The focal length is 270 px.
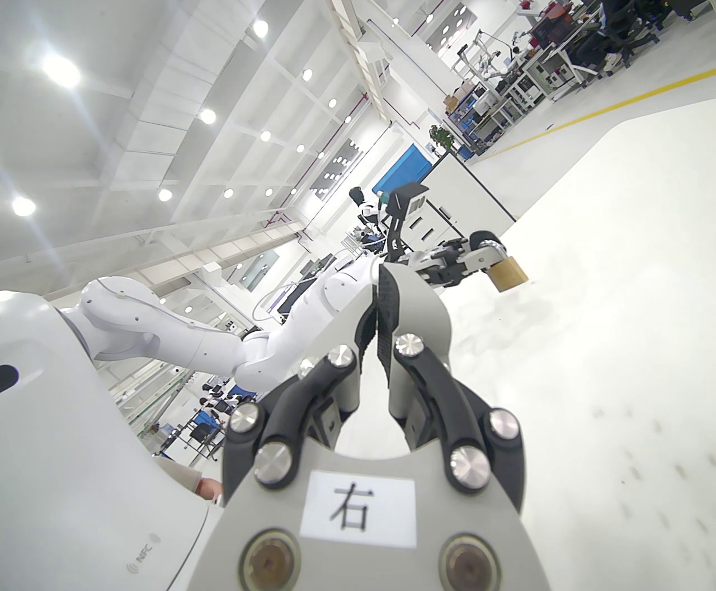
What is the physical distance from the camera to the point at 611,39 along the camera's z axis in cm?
285.1

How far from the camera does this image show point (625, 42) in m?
2.733

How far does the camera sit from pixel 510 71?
4387 mm

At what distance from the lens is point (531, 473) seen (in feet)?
0.675

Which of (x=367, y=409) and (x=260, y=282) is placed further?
(x=260, y=282)

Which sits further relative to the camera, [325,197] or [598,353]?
[325,197]

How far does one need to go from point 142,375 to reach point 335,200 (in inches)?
203.53

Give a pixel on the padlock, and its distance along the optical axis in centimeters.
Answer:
(509, 273), 32.5 centimeters

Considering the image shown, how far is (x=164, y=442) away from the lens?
4424mm

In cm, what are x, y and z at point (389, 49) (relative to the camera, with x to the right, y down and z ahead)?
(49.4, -440.8, 487.4)

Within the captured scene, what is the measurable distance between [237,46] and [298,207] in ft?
11.051

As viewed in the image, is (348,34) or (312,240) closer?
(348,34)

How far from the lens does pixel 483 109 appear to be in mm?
5016

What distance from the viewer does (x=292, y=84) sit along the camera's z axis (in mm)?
4218

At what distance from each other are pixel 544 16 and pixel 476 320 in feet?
16.531

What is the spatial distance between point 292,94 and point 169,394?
19.614 ft

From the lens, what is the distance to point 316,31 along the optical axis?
3.830 metres

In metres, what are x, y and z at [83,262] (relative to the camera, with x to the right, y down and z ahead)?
(-3.980, -0.261, 3.427)
